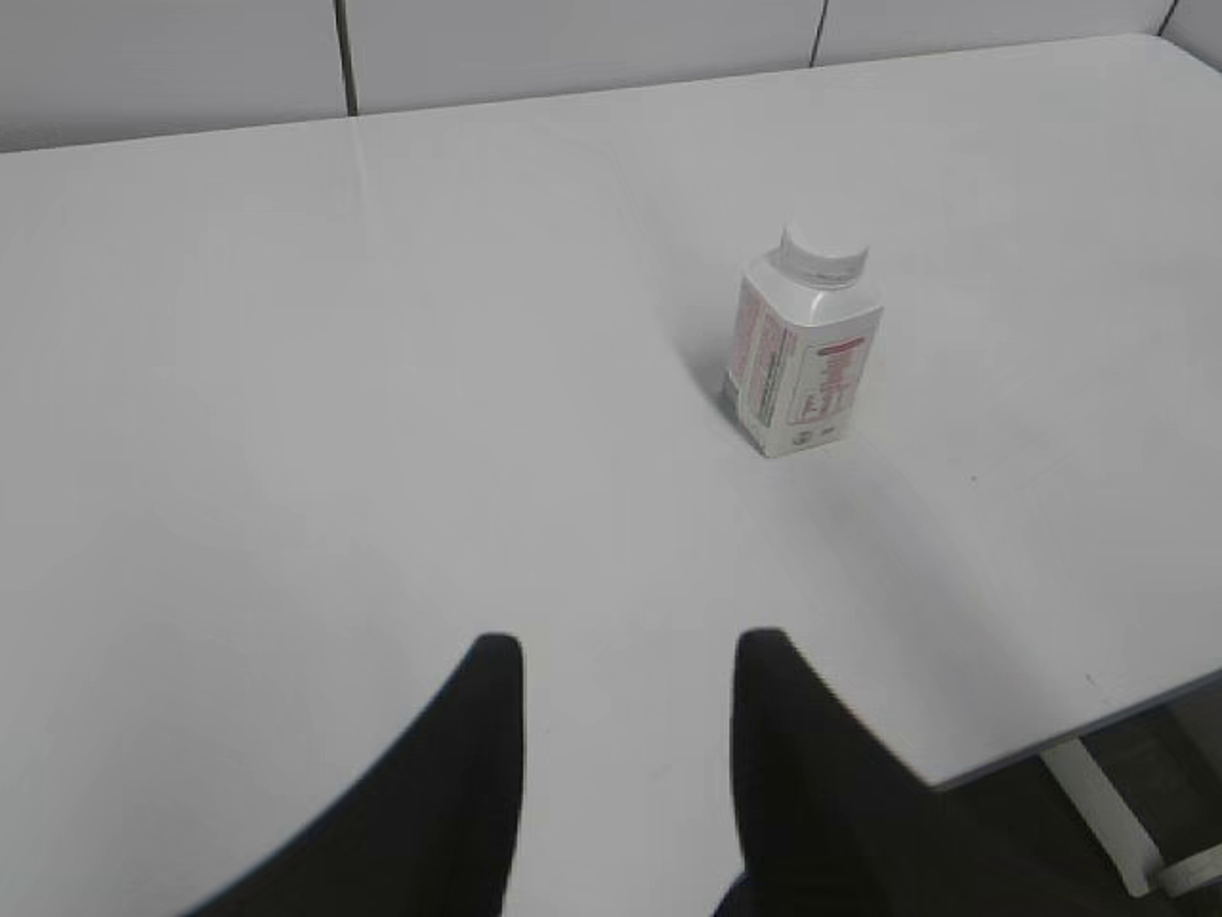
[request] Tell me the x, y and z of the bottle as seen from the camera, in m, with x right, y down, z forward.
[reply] (0.084, -0.029, 0.409)
